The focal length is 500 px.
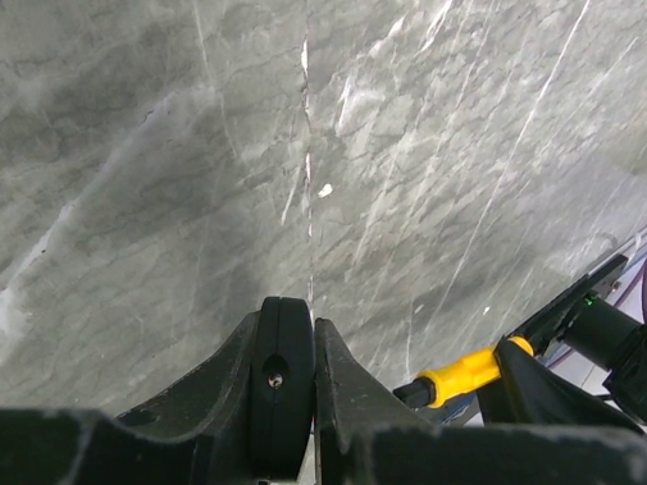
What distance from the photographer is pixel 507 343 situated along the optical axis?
0.273 m

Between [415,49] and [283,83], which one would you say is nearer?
[283,83]

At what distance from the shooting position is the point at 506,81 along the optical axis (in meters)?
0.249

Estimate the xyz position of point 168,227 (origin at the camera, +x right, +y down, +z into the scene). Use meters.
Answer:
(-0.051, -0.005, 0.164)

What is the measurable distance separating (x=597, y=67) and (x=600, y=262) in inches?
12.37

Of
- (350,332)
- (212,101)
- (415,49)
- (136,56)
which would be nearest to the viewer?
(136,56)

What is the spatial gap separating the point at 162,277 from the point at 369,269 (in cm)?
11.5

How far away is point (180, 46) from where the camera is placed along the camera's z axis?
0.137m

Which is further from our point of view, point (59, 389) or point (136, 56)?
point (59, 389)

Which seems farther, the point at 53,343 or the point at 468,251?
the point at 468,251

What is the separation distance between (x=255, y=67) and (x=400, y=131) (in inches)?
3.18

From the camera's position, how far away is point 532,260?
40.6cm

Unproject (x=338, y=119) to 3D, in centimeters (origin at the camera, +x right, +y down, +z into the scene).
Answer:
(0.6, -4.6, 18.9)

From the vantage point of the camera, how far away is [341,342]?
0.121m

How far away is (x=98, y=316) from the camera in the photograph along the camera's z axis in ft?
0.538

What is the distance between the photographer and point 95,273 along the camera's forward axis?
0.155 metres

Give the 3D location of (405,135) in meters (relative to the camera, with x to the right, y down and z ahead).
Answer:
(0.035, -0.046, 0.219)

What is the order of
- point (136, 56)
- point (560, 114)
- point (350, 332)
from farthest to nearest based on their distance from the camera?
point (560, 114) > point (350, 332) > point (136, 56)

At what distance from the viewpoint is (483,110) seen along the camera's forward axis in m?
0.249

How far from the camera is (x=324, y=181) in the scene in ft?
0.661

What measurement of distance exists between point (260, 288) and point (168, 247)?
0.052 metres

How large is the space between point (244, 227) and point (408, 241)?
0.109m

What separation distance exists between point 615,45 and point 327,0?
22.8cm
